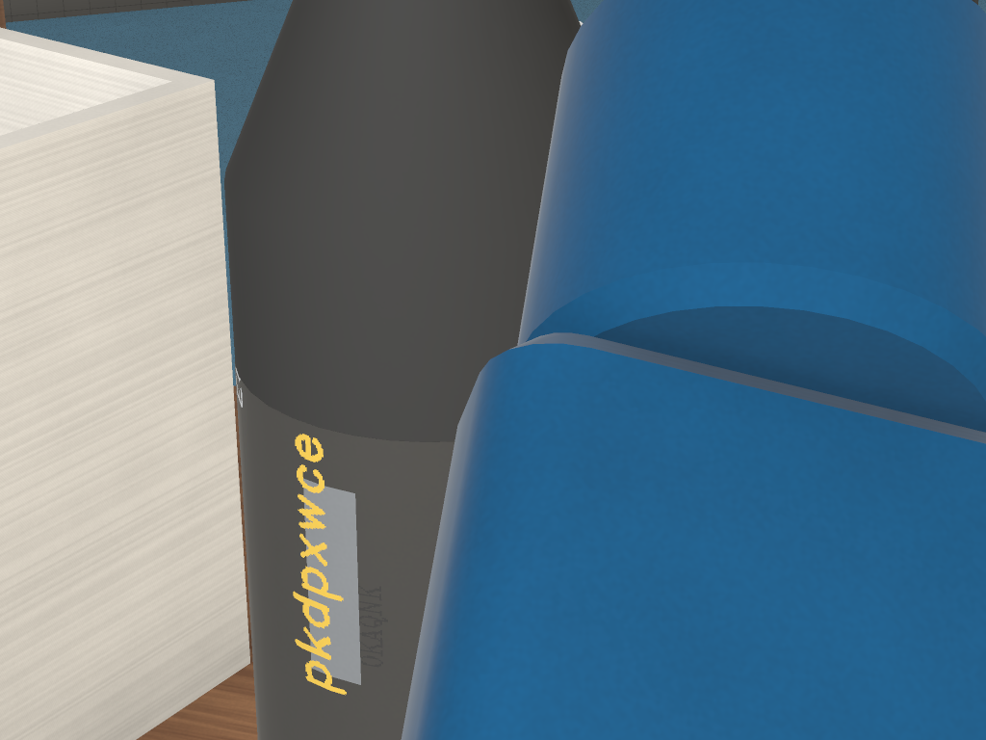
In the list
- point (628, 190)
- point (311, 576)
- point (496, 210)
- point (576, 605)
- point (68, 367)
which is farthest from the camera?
point (68, 367)

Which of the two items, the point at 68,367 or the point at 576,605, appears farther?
the point at 68,367

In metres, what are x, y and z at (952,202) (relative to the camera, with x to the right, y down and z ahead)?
(0.046, -0.017, 0.181)

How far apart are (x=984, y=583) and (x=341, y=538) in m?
0.169

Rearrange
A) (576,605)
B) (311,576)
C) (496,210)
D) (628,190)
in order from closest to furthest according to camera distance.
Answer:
1. (576,605)
2. (628,190)
3. (496,210)
4. (311,576)

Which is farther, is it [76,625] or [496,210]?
[76,625]

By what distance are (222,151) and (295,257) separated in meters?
2.631

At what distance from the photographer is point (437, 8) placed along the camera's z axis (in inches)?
11.58

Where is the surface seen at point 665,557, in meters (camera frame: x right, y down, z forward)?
(0.016, 0.017, 0.166)

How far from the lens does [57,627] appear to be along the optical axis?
443 millimetres

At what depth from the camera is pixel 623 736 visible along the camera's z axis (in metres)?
0.156

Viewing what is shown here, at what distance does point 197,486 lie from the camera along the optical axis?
0.471m

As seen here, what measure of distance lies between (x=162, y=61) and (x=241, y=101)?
0.305 meters

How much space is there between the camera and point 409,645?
330 mm

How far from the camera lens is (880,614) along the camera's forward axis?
0.551ft

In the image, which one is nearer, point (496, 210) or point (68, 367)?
point (496, 210)

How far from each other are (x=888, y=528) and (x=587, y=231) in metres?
0.043

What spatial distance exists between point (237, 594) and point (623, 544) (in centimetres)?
34.4

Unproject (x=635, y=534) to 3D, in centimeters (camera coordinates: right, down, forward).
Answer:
(1.3, 1.5, 16.7)

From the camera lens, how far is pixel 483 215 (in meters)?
0.297

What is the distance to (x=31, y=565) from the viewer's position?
0.430 metres

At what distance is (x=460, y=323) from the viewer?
0.991 ft

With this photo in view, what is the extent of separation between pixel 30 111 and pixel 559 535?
342 mm
